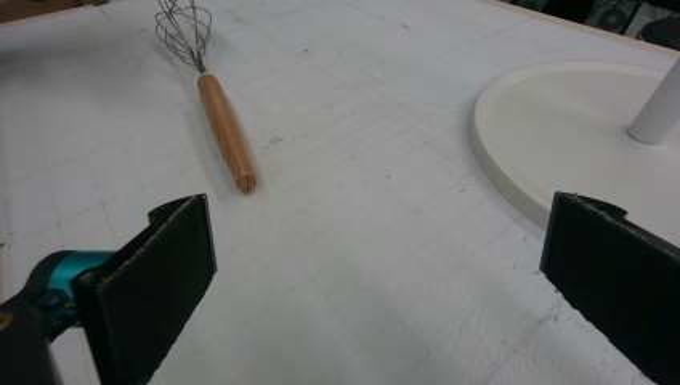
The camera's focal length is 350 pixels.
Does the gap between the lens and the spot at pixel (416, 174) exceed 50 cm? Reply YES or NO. NO
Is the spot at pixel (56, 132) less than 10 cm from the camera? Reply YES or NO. NO
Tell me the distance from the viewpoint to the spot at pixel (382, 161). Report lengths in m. 0.223 m
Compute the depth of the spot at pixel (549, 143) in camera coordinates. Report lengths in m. 0.211 m
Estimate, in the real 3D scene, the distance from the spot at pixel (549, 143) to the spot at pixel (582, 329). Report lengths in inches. 4.4 in
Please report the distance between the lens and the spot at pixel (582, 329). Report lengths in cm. 14.3 cm
